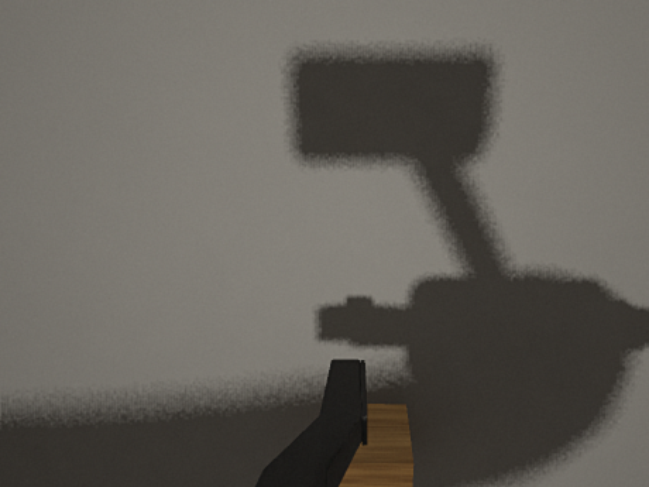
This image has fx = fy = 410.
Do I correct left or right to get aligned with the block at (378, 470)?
left
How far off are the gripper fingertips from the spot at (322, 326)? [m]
0.088
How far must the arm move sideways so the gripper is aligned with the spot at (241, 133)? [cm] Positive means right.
-9.1
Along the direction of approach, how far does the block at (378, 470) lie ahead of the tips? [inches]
0.8
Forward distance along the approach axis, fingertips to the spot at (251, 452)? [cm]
5.8
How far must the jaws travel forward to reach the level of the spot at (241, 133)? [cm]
5.8
